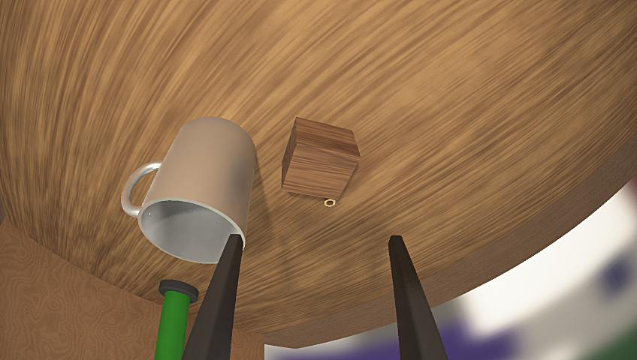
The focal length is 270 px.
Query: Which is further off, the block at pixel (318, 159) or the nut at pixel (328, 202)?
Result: nut
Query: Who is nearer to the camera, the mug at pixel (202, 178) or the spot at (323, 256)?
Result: mug at pixel (202, 178)
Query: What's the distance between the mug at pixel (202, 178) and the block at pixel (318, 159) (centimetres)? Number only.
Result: 9.5
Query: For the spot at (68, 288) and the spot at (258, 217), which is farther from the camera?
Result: spot at (68, 288)
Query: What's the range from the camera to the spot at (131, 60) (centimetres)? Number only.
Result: 17.7
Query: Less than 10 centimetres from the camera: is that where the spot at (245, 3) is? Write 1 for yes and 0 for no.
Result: 0
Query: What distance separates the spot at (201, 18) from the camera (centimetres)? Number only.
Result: 16.6
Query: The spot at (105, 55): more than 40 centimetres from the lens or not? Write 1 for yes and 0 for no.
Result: 0
